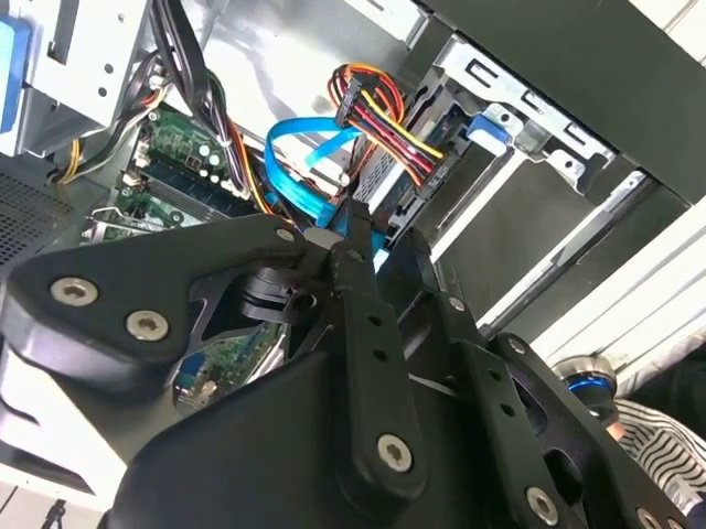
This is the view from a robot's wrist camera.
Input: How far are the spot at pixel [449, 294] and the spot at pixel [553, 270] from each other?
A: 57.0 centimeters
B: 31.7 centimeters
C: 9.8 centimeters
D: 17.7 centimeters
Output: C: 9.8 centimeters
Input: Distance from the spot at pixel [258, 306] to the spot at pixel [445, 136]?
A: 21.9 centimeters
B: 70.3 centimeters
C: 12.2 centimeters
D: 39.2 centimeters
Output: C: 12.2 centimeters
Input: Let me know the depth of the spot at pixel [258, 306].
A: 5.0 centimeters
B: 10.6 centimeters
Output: B: 10.6 centimeters
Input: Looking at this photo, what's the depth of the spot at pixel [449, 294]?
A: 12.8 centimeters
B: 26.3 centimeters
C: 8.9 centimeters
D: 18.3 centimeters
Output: A: 12.8 centimeters
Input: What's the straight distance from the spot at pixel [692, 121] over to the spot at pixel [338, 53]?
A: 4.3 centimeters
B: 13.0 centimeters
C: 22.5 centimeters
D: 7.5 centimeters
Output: C: 22.5 centimeters
